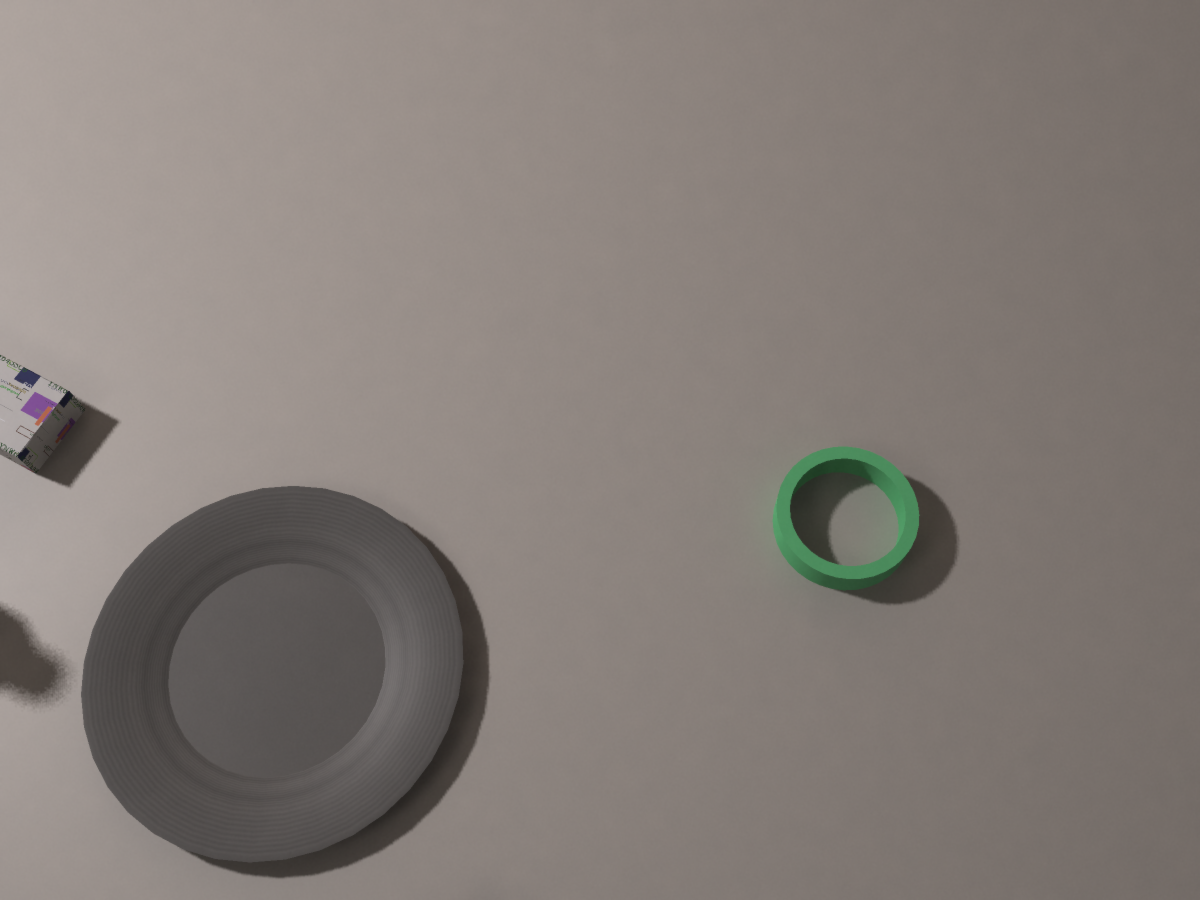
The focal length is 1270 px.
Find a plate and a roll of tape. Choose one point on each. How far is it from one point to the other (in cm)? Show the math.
Plate: at (272, 674), depth ≈ 82.3 cm
Roll of tape: at (864, 469), depth ≈ 86.2 cm
Difference across the image ≈ 41.4 cm
Depth difference = 86.2 - 82.3 = 3.9 cm
Distance = √(difference across the image² + depth difference²) = √(41.4² + 3.9²) = 41.6 cm
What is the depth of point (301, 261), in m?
0.954
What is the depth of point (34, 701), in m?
0.823
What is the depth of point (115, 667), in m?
0.819
